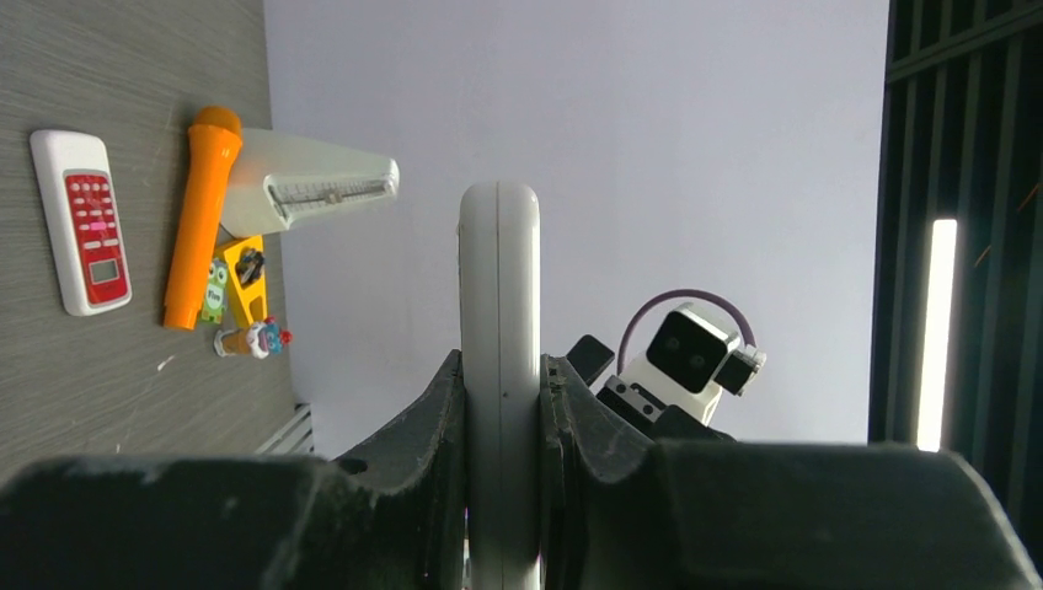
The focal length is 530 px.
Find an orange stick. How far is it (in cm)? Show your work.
Position in the image: (197, 215)
Opposite edges: (188, 329), (219, 108)
Apparent size = sqrt((219 - 188)^2 + (329 - 108)^2) = 223 px
Actual size: about 23.1 cm
Distance from the camera = focal length * actual size / apparent size = 530 * 23.1 / 223 = 54.9 cm
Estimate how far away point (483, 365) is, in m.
0.109
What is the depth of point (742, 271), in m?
0.844
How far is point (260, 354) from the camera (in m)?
0.592
